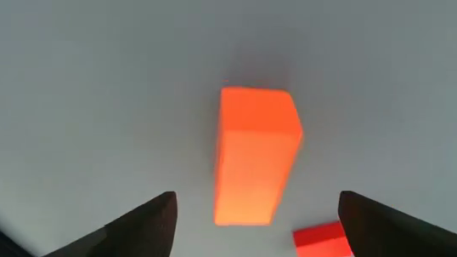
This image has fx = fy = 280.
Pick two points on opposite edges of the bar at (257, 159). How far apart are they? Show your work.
Physical size ≈ 6.6 cm
Edge pixels: (254, 225), (262, 88)
Apparent size = √((262 − 254)² + (225 − 88)²) = 137 px
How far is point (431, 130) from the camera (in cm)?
14.1
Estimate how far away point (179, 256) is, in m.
0.224
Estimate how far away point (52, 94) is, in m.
0.115
